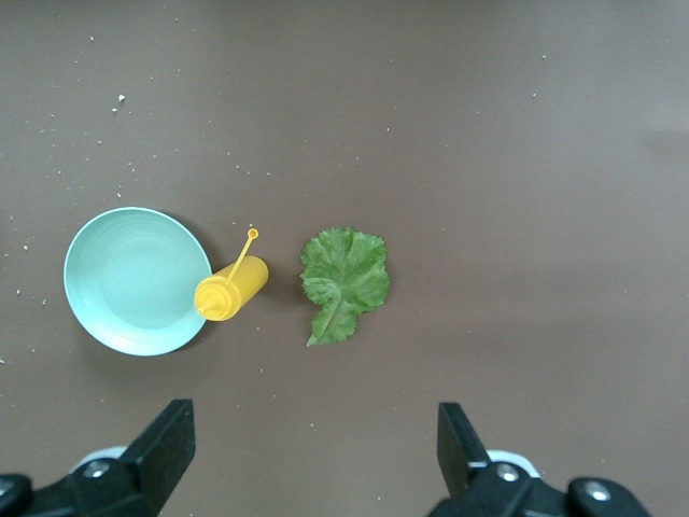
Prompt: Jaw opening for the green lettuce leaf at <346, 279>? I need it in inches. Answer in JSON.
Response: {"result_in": 4.3}

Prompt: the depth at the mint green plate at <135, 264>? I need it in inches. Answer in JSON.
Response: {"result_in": 22.0}

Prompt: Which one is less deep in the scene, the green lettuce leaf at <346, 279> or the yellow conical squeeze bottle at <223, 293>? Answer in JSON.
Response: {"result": "yellow conical squeeze bottle"}

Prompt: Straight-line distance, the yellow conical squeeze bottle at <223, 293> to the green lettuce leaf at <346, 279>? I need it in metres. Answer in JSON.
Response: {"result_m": 0.183}

